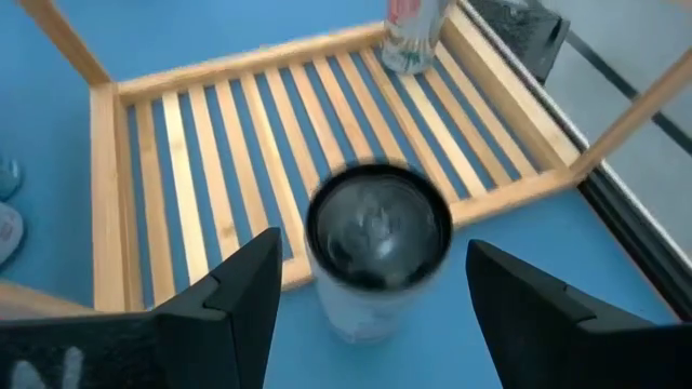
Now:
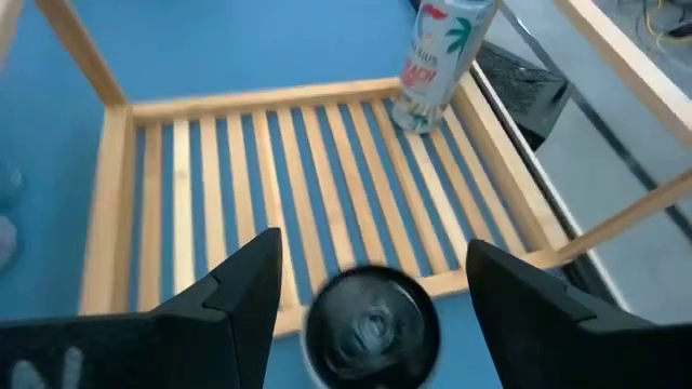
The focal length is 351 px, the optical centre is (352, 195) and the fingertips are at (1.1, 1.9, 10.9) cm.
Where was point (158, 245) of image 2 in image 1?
[163, 216]
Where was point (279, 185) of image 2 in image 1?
[277, 142]
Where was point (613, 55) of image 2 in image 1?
out of view
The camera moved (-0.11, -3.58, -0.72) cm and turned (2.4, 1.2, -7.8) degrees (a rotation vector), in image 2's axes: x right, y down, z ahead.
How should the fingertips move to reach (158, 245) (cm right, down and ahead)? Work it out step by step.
Match in image 1: (163, 216)
Lens distortion: small
With the camera's turn undone = (163, 216) rotated by (-2.4, -1.2, 7.8) degrees = (151, 204)
Parallax in y = 204 - 245 = -41 px
Pixels from centre = 204 - 195 = 9 px
Depth = (focal length * move down - pixels from centre * move ahead) / parallax = (351 * (-3.58) - 9 * (-0.72)) / (-41) = (-1256.58 - (-6.48)) / (-41) = -1250.1 / (-41) = 30.5 cm
Right of the camera: about -17.1 cm
Down from the camera: about 4.4 cm
Offset = (right, down, depth) - fingertips = (-17.1, 4.4, 30.5) - (1.1, 1.9, 10.9) = (-18.2, 2.5, 19.6) cm
If I closed now, would that point be between the fingertips? no
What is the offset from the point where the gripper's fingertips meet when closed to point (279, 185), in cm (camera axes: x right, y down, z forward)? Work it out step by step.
Match in image 1: (277, 142)
Lens distortion: small
With the camera's turn undone = (277, 142) rotated by (-2.4, -1.2, 7.8) degrees = (277, 147)
Parallax in y = 147 - 185 = -38 px
Pixels from centre = 147 - 195 = -48 px
Depth = (focal length * move down - pixels from centre * move ahead) / parallax = (351 * (-3.58) - (-48) * (-0.72)) / (-38) = (-1256.58 - 34.56) / (-38) = -1291.14 / (-38) = 34.0 cm
Right of the camera = (x - centre x) * depth / focal length = (279 - 352) * 34.0 / 351 = -7.1 cm
Down from the camera = (y - centre y) * depth / focal length = (185 - 195) * 34.0 / 351 = -1.0 cm
Offset = (right, down, depth) - fingertips = (-7.1, -1.0, 34.0) - (1.1, 1.9, 10.9) = (-8.2, -2.9, 23.1) cm
If I closed now, would that point be between the fingertips? no
